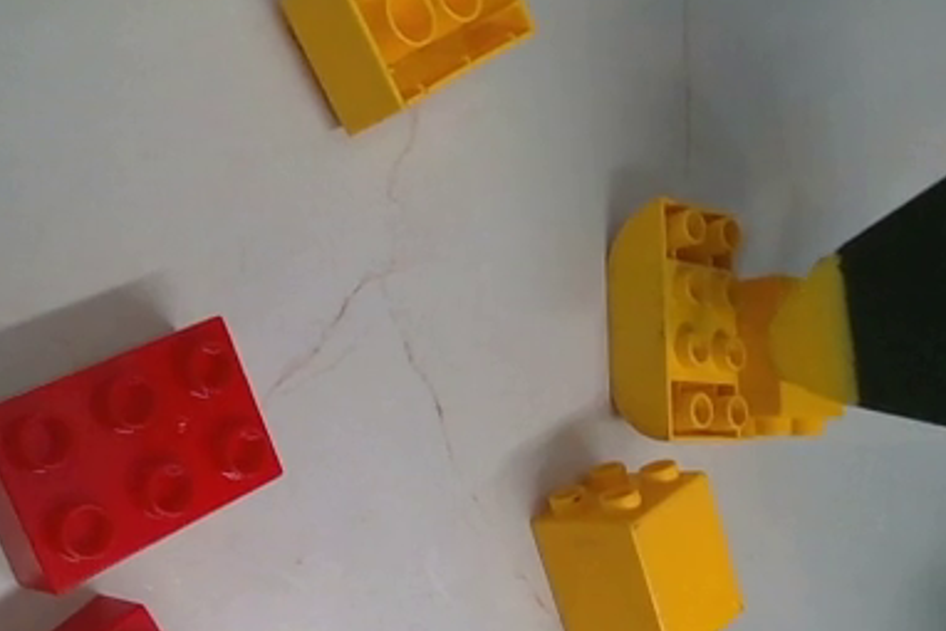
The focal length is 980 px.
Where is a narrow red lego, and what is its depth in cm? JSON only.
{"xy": [90, 466], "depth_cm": 15.9}
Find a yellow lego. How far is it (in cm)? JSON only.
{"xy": [419, 3], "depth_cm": 20.3}
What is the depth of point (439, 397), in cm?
22.9
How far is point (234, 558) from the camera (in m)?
0.196
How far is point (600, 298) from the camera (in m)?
0.263
